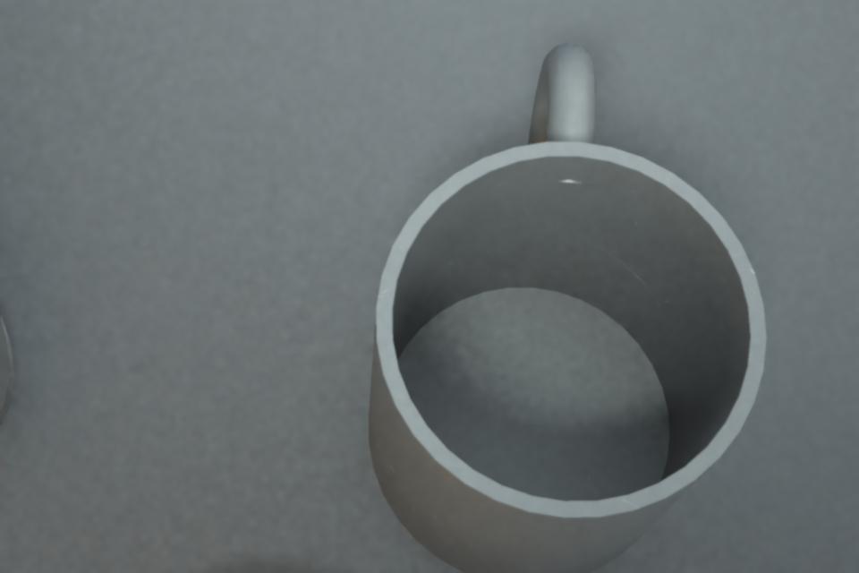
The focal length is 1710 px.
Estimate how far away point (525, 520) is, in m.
0.319
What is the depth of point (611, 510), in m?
0.311
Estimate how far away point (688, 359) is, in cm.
37.6
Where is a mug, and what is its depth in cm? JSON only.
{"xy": [557, 346], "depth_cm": 40.7}
